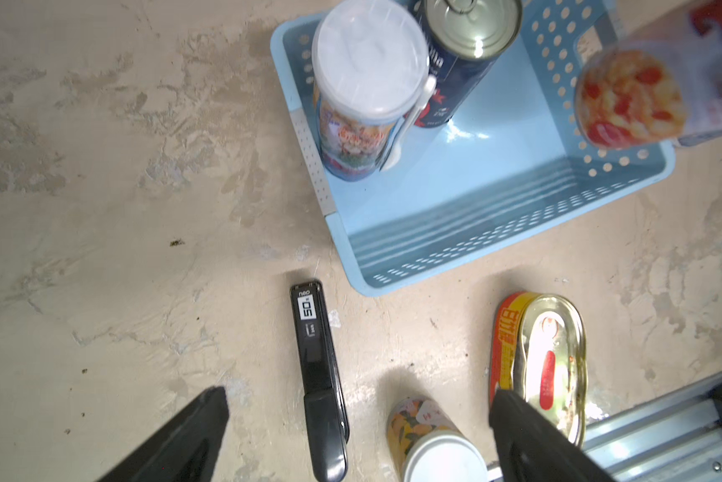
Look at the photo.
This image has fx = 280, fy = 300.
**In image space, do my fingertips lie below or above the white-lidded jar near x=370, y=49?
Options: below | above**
below

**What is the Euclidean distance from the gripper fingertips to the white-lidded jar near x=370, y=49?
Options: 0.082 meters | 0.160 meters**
0.160 meters

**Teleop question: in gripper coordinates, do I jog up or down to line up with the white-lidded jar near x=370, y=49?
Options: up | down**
up

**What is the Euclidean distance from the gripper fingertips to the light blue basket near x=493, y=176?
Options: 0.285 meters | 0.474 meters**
0.285 meters

